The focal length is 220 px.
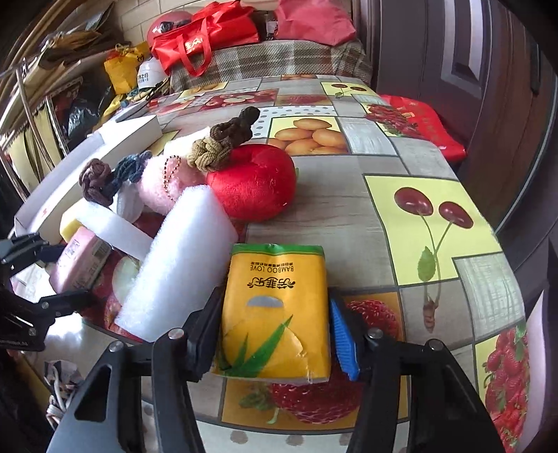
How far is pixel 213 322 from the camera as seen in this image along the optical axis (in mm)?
86

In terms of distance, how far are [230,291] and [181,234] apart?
0.131ft

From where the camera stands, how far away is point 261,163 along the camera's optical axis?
13.7 centimetres

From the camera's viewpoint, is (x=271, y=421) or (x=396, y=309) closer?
(x=271, y=421)

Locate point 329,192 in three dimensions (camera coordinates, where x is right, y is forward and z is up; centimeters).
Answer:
(4.4, 18.4, 2.9)

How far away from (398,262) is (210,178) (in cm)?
13.9

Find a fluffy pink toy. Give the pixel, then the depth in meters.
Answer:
(162,184), 0.133 meters

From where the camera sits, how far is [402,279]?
4.82 inches

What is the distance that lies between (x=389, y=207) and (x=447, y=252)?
2.49 inches

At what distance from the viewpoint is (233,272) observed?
0.11m

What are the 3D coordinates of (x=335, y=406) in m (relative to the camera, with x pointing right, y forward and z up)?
(0.030, 0.080, -0.092)

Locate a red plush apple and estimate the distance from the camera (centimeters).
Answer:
(253, 180), 13.2 centimeters

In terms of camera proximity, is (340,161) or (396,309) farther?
(340,161)

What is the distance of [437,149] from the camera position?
0.22 meters

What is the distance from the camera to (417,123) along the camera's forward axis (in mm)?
491

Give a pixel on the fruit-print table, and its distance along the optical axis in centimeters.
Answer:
(348, 212), 16.6 centimeters

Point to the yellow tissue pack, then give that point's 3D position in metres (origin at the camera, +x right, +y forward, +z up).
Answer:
[274,307], at (-0.002, 0.096, -0.037)

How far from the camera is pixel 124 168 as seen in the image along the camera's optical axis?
13.9 centimetres

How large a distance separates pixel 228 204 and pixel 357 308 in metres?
0.10

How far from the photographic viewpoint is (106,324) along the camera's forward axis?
0.11 meters

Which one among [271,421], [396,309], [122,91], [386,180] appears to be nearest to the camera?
[271,421]
